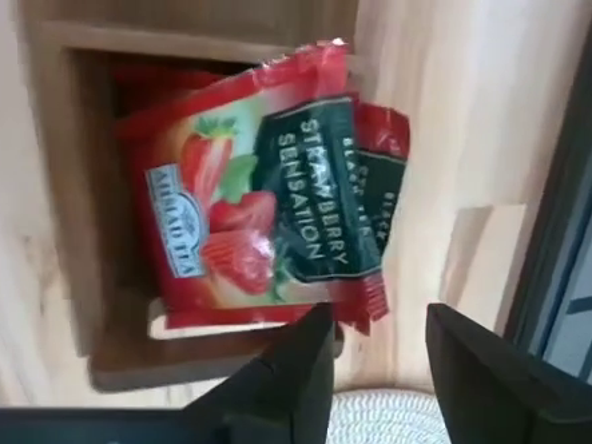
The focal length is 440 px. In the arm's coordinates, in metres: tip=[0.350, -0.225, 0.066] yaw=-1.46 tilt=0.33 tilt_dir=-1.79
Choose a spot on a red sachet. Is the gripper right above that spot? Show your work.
Red sachet: pixel (250, 201)
Going straight down, the gripper lands at: (376, 309)
Offset right in the image ≈ -0.028 m
Offset up in the image ≈ 0.027 m
Image right, in the arm's axes = (cos(yaw), sin(yaw)) = (cos(-1.46), sin(-1.46)) = (0.111, -0.994)
Image up, in the arm's axes = (-sin(yaw), cos(yaw)) = (0.994, 0.111)
Move = offset right · image right + offset up · image up = -0.028 · (0.111, -0.994) + 0.027 · (0.994, 0.111) = (0.024, 0.031) m
Goal = tip + move = (0.350, -0.225) + (0.024, 0.031) = (0.374, -0.194) m
Distance to move = √(0.024² + 0.031²) = 0.039 m
Lined up (within 0.02 m)? 0.039 ≥ 0.02, so no
